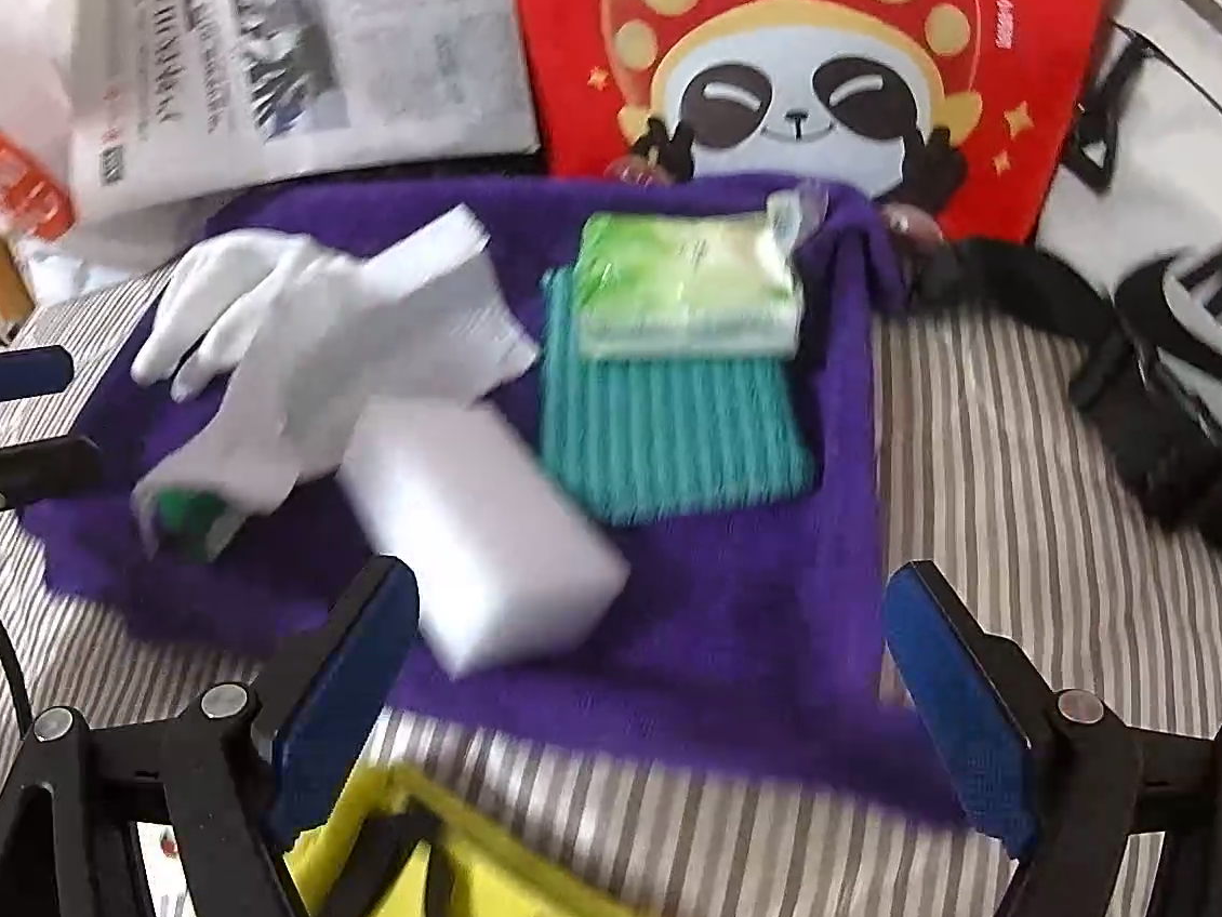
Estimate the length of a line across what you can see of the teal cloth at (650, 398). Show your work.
Real size ~ 8.4 cm
Opposite edges: (543, 398), (789, 398)
Size in the image = 789 - 543 = 246 px
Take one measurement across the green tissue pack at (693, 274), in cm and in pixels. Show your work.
Real size ~ 7.3 cm
Opposite edges: (572, 275), (795, 274)
Size in the image = sqrt((795 - 572)**2 + (275 - 274)**2) = 223 px
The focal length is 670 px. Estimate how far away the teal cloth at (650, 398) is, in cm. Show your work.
Depth = focal length * real size / size in the image = 670 * 8.4 / 246 = 22.9 cm
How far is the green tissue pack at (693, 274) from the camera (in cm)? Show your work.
Depth = focal length * real size / size in the image = 670 * 7.3 / 223 = 21.9 cm
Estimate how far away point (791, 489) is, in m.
0.204
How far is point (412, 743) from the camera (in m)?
0.175
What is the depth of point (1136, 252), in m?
0.202
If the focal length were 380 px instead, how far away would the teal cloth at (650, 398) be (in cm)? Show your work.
Depth = focal length * real size / size in the image = 380 * 8.4 / 246 = 13.0 cm
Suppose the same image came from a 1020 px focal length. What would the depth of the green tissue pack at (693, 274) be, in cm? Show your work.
Depth = focal length * real size / size in the image = 1020 * 7.3 / 223 = 33.4 cm
